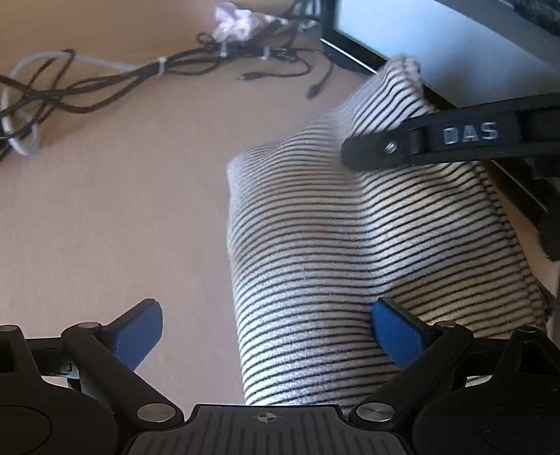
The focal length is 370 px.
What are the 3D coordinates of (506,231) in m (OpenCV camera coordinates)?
(0.094, 0.002, 0.134)

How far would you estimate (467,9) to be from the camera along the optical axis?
0.262 metres

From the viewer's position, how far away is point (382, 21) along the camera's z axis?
0.324 metres

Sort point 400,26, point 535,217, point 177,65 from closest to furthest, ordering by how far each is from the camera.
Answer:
point 535,217 < point 400,26 < point 177,65

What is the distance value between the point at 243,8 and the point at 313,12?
0.292 feet

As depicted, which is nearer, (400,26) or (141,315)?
(141,315)

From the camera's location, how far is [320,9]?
37.8 cm

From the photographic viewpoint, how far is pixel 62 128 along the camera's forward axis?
0.309 meters

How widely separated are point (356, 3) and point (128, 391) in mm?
398

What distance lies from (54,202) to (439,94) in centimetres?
34.6

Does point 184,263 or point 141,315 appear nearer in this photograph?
point 141,315

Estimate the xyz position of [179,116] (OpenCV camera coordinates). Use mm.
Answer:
(-92, -102, 324)

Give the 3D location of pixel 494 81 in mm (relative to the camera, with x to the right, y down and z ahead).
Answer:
(179, -118, 254)

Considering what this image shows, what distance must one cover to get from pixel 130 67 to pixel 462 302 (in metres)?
0.353

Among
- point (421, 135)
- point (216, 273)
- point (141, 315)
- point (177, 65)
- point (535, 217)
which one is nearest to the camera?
point (141, 315)

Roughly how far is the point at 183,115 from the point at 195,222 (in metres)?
0.128

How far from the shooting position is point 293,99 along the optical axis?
350 mm

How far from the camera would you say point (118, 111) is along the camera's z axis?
32.7cm

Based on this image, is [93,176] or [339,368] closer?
[339,368]

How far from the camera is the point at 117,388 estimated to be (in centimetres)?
6.7

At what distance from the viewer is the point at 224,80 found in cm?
36.5

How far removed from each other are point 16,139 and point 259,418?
12.11 inches

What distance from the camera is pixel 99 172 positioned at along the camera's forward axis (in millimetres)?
275
